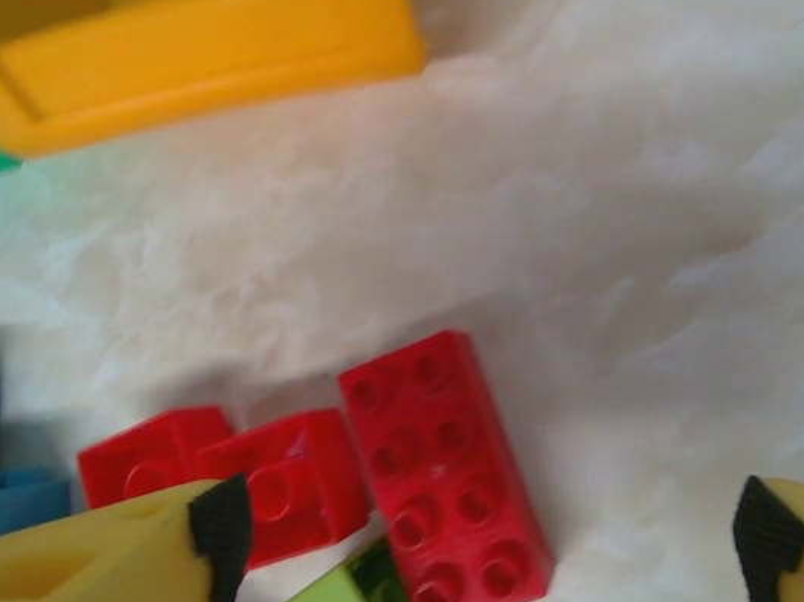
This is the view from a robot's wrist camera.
**Left or right: where is the red brick seen at (441,475) relative to the jaws?**
Left.

**The red brick seen at (441,475): how far in front of the fingers, along the direction the hand points?**
Approximately 3.7 centimeters.

